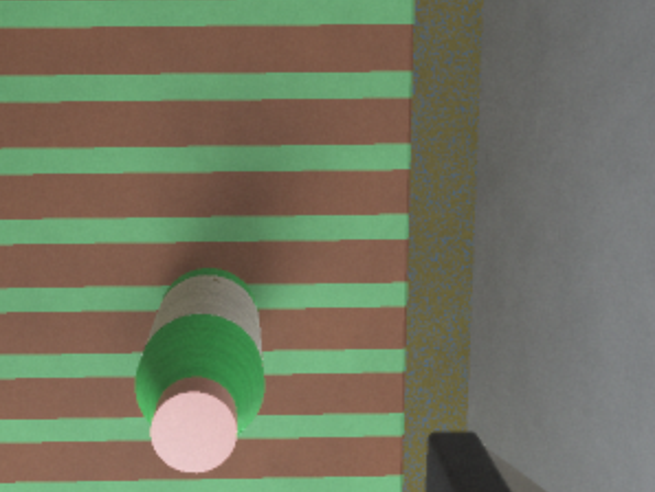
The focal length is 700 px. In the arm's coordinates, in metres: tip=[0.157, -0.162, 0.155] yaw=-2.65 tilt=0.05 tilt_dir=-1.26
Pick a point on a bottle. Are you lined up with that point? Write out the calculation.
Bottle: pixel (201, 370)
Where the gripper would land: (205, 211)
Error right in the image ~ 0.003 m
Error up in the image ~ -0.041 m
Image right, in the arm's axes = (cos(yaw), sin(yaw)) = (cos(-2.65), sin(-2.65)) = (-0.882, -0.472)
Image up, in the arm's axes = (-sin(yaw), cos(yaw)) = (0.472, -0.882)
Move = error right * image right + error up * image up = 0.003 * (-0.882, -0.472) + (-0.041) * (0.472, -0.882) = (-0.022, 0.035) m
Target = tip + move = (0.157, -0.162) + (-0.022, 0.035) = (0.135, -0.127) m
Length of the move = sqrt((-0.022)**2 + 0.035**2) = 0.041 m
Lined up (within 0.02 m)? 0.041 >= 0.02, so no
